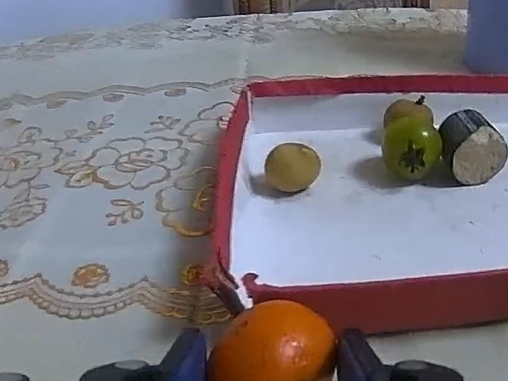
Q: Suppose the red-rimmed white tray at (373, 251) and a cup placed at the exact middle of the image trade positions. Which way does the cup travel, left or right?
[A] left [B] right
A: [B] right
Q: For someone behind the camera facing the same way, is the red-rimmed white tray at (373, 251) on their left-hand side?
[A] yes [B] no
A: [B] no
